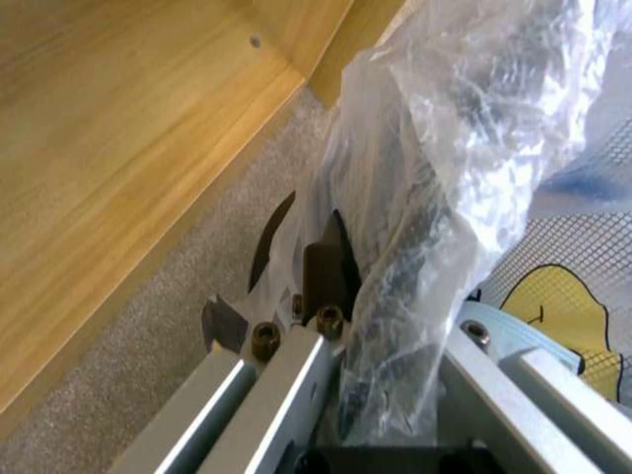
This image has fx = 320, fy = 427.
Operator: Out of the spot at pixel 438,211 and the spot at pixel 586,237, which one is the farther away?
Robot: the spot at pixel 586,237
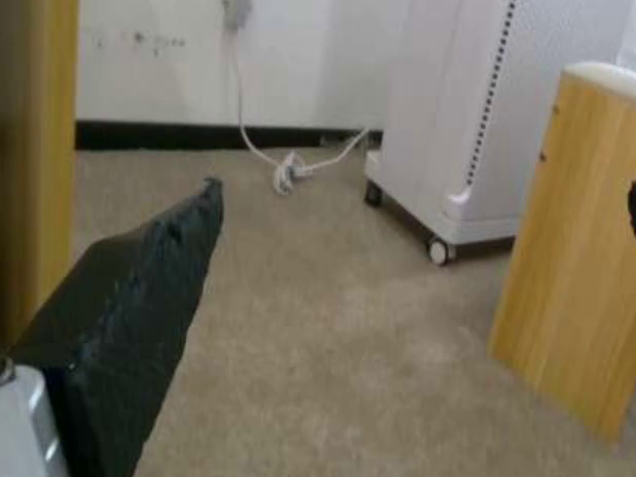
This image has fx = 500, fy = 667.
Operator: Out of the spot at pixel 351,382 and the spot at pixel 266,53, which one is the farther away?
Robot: the spot at pixel 266,53
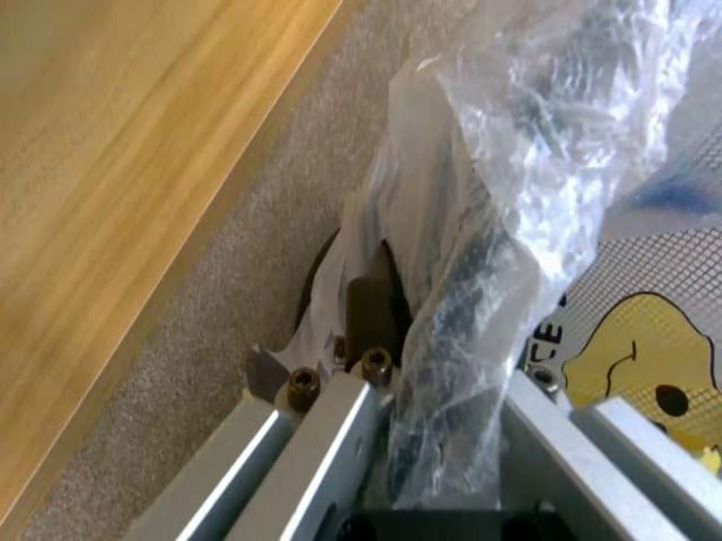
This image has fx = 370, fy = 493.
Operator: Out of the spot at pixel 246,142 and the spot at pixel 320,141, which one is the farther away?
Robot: the spot at pixel 320,141
